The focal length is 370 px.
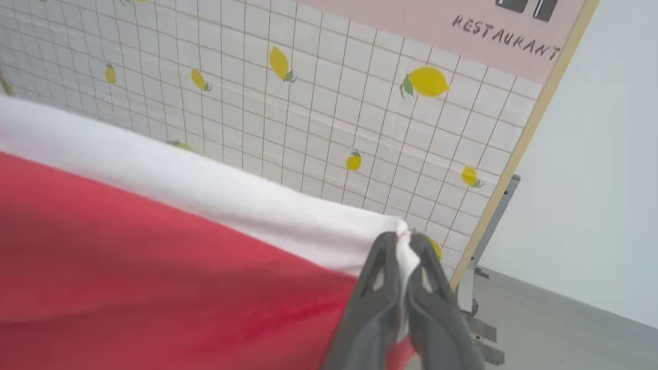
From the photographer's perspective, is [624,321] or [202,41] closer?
[202,41]

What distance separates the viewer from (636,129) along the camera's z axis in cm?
64.6

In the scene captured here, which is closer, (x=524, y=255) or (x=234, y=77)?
(x=234, y=77)

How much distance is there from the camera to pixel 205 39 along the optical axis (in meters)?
0.773

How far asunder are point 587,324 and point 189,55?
1.164m

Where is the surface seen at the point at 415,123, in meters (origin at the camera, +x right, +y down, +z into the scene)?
(0.160, -0.114, 0.675)

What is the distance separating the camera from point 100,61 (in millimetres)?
908

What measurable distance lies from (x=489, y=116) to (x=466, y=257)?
0.309m

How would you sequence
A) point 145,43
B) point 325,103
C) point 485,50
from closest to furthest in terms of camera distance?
point 485,50 → point 325,103 → point 145,43

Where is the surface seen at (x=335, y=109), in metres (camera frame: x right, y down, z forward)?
(0.015, -0.144, 0.730)

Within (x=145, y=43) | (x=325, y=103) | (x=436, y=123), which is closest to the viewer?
(x=436, y=123)

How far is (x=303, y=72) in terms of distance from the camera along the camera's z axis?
2.368ft

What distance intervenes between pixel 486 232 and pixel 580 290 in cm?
29.9

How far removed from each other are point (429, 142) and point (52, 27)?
34.07 inches

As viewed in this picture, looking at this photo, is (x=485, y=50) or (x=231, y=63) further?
(x=231, y=63)

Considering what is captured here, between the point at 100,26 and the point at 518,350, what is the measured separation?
46.12 inches

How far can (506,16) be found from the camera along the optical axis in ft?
1.785

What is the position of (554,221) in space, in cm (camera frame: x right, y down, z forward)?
(52.8, 8.4, 79.8)

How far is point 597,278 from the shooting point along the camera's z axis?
2.682ft

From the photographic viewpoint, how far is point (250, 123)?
2.701 ft

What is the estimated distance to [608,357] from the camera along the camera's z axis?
0.814 metres

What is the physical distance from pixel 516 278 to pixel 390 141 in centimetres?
54.2

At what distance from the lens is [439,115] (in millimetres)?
651
